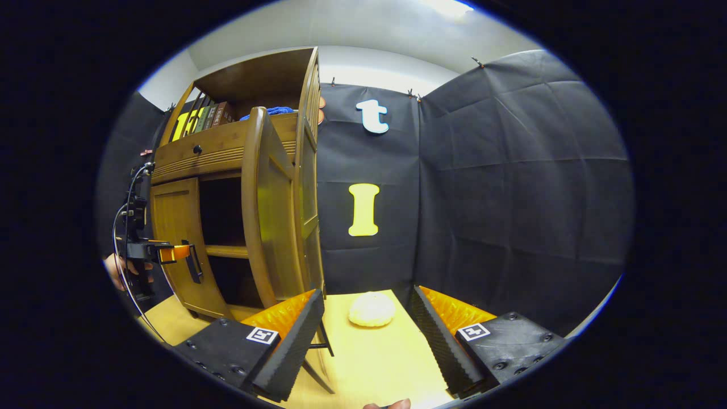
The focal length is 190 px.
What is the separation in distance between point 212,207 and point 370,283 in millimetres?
923

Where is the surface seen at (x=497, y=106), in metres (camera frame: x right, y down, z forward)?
(0.591, -0.518, 0.522)

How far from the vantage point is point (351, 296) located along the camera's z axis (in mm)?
649

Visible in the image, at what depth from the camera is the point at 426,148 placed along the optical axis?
104.3 centimetres

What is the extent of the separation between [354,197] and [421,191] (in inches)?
16.05

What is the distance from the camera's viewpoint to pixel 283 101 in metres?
0.70

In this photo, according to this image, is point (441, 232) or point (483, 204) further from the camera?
point (441, 232)

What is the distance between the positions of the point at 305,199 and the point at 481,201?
2.241 feet

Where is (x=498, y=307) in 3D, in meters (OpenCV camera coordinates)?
(0.535, 0.446, 0.477)

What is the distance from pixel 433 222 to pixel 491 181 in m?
0.42

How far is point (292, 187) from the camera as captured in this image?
1.143 feet

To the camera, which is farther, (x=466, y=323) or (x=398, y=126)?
(x=398, y=126)

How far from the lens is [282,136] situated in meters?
0.36

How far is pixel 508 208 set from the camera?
0.53m

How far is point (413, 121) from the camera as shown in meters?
1.10

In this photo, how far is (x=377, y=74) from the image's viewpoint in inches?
41.42

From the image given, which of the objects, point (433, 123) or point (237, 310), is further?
point (433, 123)
